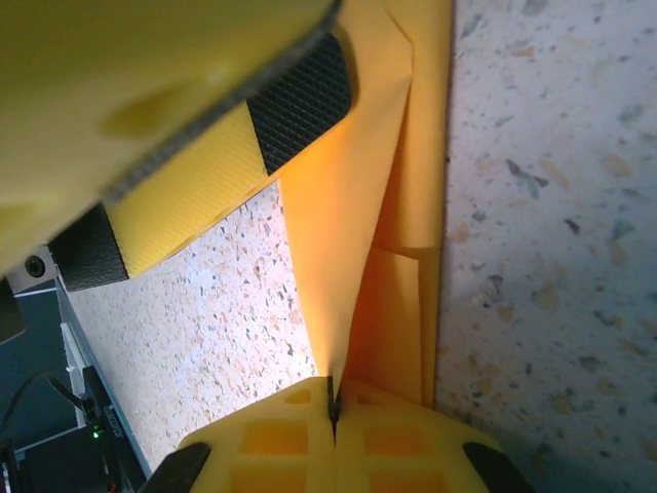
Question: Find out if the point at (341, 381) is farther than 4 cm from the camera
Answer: Yes

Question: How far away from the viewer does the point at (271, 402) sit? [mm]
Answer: Somewhere near 77 mm.

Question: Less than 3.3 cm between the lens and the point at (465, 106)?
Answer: No

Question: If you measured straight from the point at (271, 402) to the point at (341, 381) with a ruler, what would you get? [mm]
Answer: approx 16 mm

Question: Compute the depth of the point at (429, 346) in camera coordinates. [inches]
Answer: Roughly 2.9 in from the viewpoint.

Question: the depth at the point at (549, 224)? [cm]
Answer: It's roughly 5.6 cm from the lens.

